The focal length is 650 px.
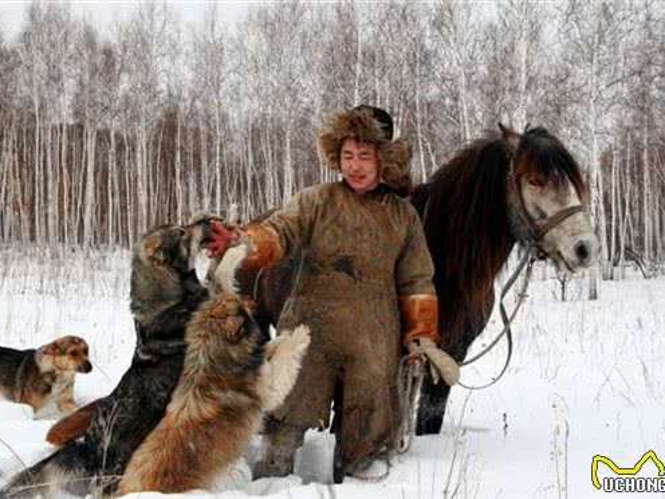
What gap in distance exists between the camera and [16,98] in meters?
24.6

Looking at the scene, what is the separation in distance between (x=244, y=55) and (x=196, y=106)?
403 centimetres

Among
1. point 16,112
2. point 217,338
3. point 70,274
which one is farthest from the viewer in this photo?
point 16,112

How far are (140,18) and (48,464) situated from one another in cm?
2488

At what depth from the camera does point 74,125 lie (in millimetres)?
25718

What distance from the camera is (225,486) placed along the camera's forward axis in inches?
121

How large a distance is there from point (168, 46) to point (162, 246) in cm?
2364

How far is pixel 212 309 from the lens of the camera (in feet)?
10.7

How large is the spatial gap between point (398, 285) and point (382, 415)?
0.66 metres

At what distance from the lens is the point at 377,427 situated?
3.19m

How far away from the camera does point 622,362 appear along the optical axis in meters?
6.80

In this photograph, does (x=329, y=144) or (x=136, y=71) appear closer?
(x=329, y=144)

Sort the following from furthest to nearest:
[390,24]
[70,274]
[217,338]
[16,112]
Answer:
[16,112] → [390,24] → [70,274] → [217,338]

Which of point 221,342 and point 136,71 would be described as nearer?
point 221,342

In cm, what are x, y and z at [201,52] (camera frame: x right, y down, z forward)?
(-521, -782, 2573)

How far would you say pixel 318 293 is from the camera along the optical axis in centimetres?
323

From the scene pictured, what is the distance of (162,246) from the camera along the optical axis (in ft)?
12.0

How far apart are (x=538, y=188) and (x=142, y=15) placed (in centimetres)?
2454

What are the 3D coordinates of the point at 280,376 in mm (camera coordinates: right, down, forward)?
(-245, 599, 3071)

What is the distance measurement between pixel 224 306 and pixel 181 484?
0.87 m

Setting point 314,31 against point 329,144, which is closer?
point 329,144

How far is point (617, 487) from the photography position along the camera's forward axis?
3.01 meters

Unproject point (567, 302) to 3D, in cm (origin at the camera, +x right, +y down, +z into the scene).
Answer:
(548, 124, 1543)
